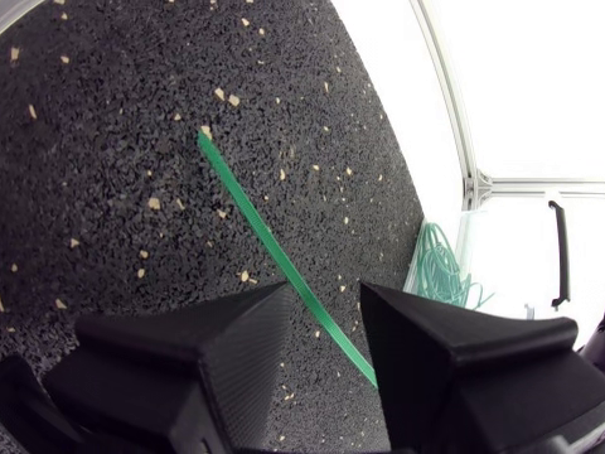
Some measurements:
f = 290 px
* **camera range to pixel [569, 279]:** 17.0 cm.
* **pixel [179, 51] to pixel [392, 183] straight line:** 22.3 cm.
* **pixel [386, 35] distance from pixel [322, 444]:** 43.0 cm.
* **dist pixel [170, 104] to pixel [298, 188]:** 8.6 cm.
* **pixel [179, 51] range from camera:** 9.9 cm.
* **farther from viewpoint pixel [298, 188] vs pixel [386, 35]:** Pixel [386, 35].
